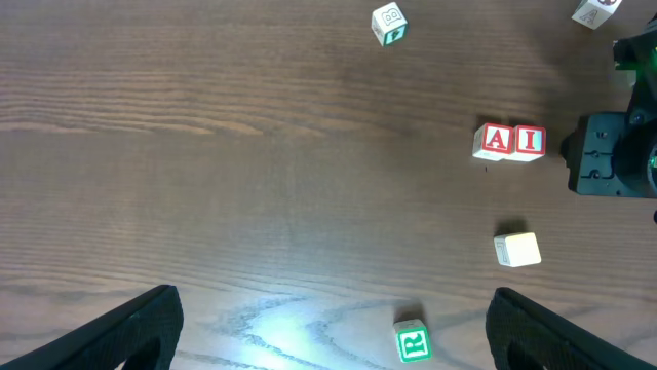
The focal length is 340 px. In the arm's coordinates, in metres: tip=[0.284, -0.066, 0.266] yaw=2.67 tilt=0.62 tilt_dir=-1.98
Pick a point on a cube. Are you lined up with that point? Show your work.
Cube: at (498, 141)
Where the gripper would land, going straight down: (340, 257)
Gap right in the picture: about 0.164 m
Gap up in the picture: about 0.122 m
Picture right, in the arm's axes = (cos(yaw), sin(yaw)) = (cos(2.67), sin(2.67)) = (-0.891, 0.454)
Picture up, in the arm's axes = (-sin(yaw), cos(yaw)) = (-0.454, -0.891)
Move = gap right * picture right + gap up * picture up = 0.164 * (-0.891, 0.454) + 0.122 * (-0.454, -0.891) = (-0.202, -0.034) m
Goal = tip + move = (0.284, -0.066) + (-0.202, -0.034) = (0.082, -0.100) m
Length of the move = sqrt((-0.202)^2 + (-0.034)^2) = 0.205 m
Lined up (within 0.02 m)? 0.205 >= 0.02, so no
